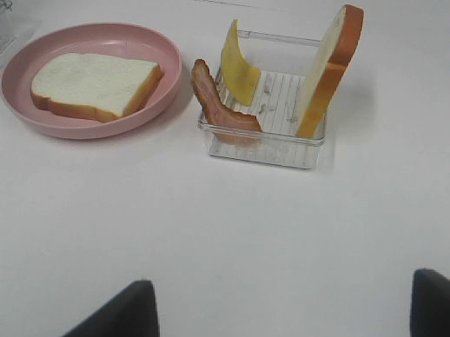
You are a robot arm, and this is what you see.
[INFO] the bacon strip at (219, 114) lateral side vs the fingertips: left
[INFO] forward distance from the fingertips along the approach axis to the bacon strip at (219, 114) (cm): 36.1
